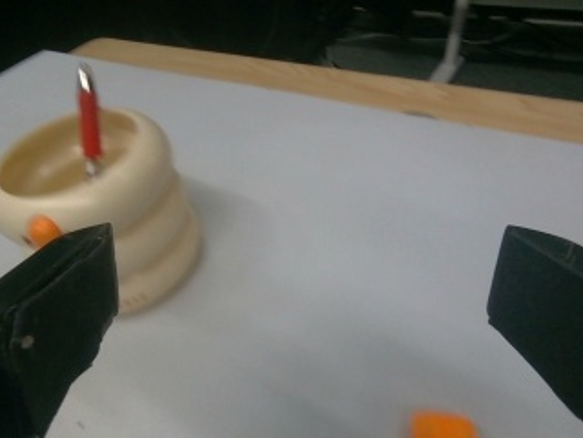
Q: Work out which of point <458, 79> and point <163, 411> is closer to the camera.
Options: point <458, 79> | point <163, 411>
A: point <163, 411>
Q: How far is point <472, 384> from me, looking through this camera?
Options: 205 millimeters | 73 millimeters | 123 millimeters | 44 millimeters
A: 205 millimeters
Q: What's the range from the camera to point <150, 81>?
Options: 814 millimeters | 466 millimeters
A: 466 millimeters
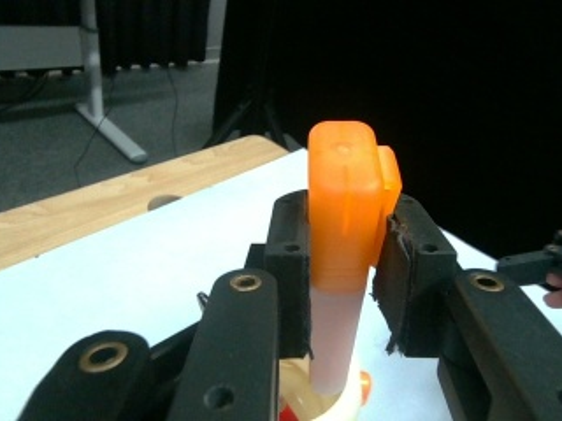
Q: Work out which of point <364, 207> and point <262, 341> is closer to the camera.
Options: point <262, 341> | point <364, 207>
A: point <262, 341>
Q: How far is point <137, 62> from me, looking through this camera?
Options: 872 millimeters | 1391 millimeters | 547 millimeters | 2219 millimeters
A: 2219 millimeters
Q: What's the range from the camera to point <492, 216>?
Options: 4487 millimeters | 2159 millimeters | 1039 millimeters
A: 1039 millimeters
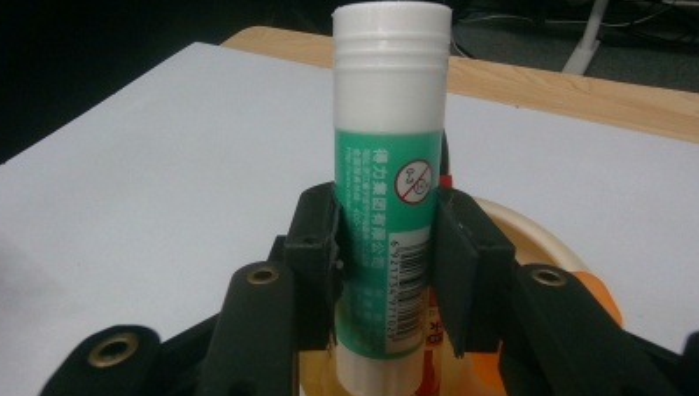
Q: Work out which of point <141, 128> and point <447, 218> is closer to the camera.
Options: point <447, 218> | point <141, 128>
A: point <447, 218>
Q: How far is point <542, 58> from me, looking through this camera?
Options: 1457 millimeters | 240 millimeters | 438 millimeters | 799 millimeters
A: 1457 millimeters
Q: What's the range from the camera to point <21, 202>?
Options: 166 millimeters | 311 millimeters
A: 311 millimeters
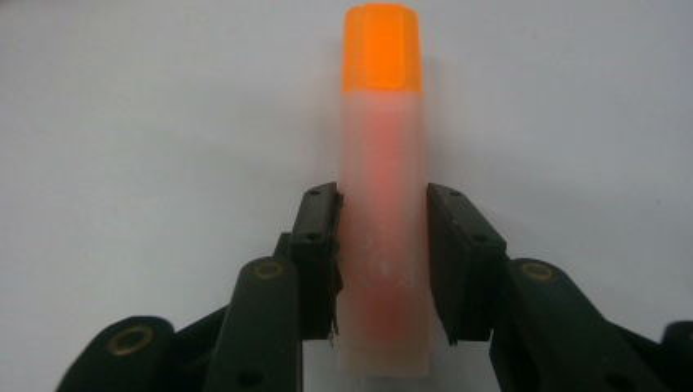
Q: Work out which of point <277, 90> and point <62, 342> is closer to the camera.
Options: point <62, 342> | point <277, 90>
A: point <62, 342>
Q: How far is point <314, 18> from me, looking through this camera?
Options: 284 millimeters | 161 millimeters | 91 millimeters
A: 161 millimeters
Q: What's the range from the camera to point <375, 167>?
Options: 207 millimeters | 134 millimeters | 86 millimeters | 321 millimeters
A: 86 millimeters
